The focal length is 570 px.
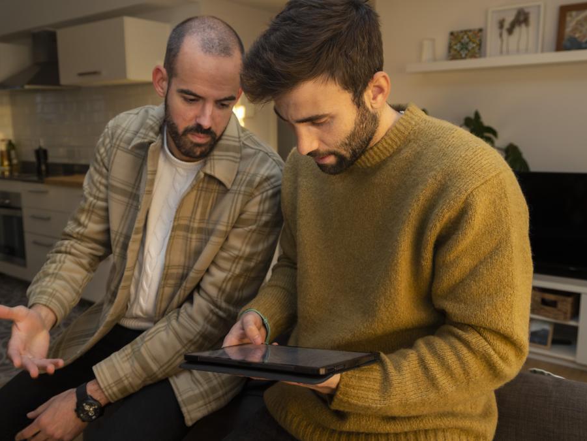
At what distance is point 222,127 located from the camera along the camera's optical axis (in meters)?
1.48

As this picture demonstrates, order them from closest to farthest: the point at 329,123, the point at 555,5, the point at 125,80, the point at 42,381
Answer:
the point at 329,123, the point at 42,381, the point at 555,5, the point at 125,80

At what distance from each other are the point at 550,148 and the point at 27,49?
4559 mm

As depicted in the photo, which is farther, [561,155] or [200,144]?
[561,155]

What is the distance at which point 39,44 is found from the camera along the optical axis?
4861 millimetres

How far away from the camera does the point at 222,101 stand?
56.3 inches

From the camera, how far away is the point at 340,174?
3.93 ft

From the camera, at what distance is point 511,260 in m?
0.95

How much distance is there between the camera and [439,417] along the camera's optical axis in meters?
1.03

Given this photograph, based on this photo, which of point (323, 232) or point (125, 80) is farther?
point (125, 80)

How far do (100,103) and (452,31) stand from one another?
2.88 metres

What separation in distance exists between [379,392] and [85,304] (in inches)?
145

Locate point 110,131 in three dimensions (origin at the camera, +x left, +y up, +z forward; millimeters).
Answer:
(526, 255, 1633)

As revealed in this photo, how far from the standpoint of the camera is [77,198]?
4.16 m

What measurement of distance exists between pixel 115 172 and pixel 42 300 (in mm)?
393

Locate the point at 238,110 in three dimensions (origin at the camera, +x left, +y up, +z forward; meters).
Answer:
(0.42, 0.83, 4.34)

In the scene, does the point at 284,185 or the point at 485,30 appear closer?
the point at 284,185

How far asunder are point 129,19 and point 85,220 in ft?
9.14

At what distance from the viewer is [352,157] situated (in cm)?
110

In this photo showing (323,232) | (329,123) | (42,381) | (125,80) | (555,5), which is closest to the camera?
(329,123)

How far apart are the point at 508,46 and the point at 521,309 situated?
2774 millimetres

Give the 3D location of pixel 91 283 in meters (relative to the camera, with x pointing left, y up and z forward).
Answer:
(1.46, -0.46, 4.12)

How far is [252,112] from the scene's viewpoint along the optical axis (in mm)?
4449
